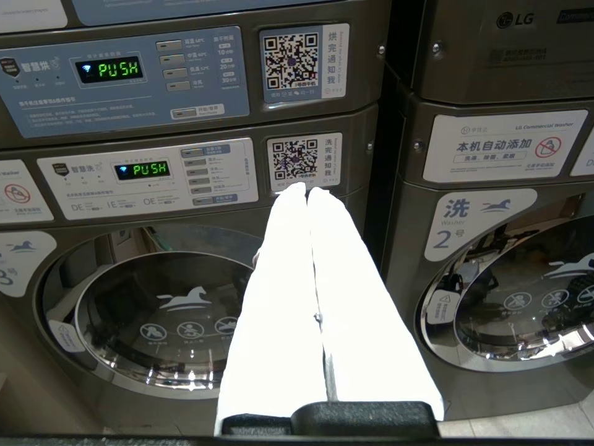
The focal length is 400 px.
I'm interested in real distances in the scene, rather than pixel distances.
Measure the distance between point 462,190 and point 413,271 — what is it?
190mm

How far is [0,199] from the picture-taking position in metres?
0.544

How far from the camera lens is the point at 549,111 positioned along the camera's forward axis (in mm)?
548

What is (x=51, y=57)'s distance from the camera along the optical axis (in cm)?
42.6

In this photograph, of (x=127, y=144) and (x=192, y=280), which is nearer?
(x=127, y=144)

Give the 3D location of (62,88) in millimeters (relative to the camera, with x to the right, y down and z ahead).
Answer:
(-270, -155, 450)

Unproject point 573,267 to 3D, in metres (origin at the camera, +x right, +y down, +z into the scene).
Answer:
(0.526, 0.086, 0.803)

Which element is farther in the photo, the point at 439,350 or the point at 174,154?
the point at 439,350

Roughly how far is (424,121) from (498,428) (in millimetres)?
1041

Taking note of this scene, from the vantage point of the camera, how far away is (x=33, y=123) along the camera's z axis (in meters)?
0.474

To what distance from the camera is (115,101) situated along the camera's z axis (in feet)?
1.531

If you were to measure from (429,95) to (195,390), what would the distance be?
78.5 centimetres

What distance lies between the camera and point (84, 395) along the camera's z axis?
961mm

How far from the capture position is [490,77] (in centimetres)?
51.0

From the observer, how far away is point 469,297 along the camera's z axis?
82.0 cm

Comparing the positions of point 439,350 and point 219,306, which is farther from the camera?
point 439,350

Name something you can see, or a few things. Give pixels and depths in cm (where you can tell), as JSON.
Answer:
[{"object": "QR sticker", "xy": [305, 160], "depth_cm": 56.8}, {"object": "round washer window", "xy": [164, 310]}]

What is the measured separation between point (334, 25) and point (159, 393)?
2.767ft
